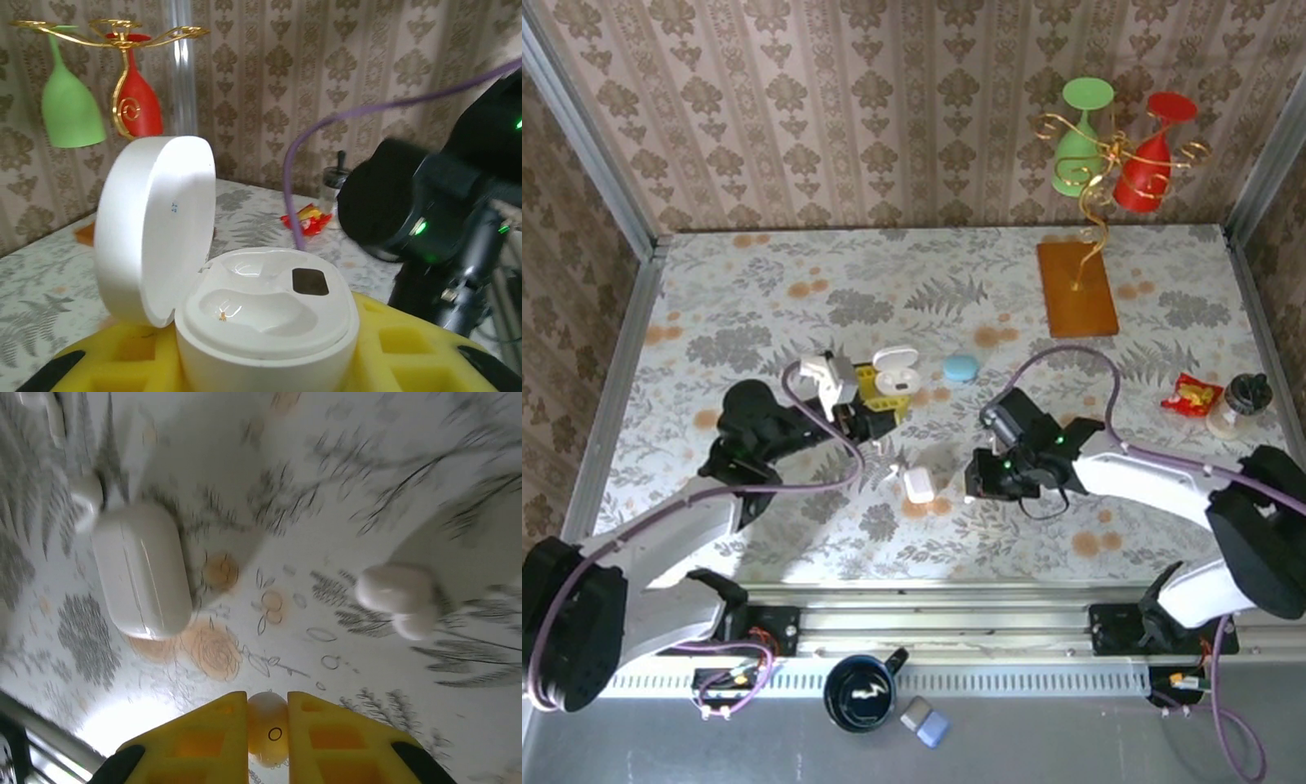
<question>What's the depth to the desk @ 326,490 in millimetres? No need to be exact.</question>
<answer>107 mm</answer>
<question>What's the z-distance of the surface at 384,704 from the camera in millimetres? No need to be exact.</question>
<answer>115 mm</answer>
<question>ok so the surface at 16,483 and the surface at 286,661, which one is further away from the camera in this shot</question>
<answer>the surface at 16,483</answer>
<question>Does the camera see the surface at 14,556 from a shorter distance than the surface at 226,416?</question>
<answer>no</answer>
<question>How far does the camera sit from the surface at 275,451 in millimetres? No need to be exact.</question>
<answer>112 mm</answer>
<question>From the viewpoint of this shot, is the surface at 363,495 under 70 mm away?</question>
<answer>no</answer>
